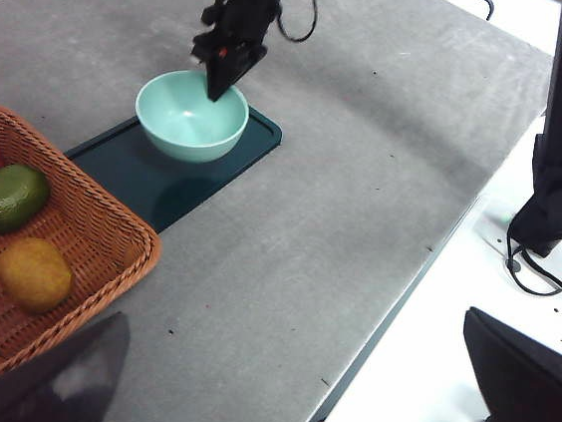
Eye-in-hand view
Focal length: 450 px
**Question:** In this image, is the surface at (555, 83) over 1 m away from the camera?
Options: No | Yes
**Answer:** No

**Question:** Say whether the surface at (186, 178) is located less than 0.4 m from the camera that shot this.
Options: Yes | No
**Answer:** No

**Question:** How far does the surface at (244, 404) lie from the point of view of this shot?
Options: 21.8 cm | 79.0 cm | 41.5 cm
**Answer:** 41.5 cm

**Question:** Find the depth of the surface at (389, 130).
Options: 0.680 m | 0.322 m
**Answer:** 0.680 m

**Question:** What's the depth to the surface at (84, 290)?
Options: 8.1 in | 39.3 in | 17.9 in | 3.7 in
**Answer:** 17.9 in

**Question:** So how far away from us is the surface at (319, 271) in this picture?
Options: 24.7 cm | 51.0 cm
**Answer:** 51.0 cm

